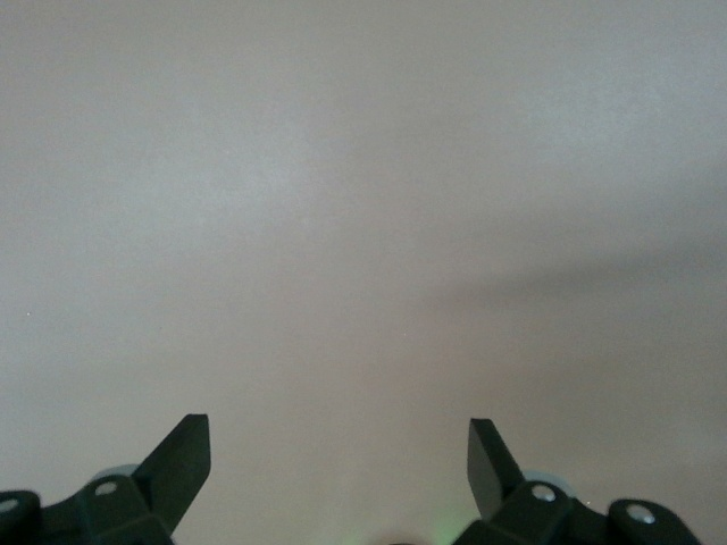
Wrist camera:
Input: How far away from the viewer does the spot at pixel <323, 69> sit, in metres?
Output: 0.562 metres
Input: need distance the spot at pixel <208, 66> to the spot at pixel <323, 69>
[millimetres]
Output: 149 millimetres
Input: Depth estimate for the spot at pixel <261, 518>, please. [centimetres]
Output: 68.7 centimetres
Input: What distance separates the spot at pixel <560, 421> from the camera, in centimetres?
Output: 63.8 centimetres
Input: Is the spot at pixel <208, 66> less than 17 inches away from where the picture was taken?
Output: no
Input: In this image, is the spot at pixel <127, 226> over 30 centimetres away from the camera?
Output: yes
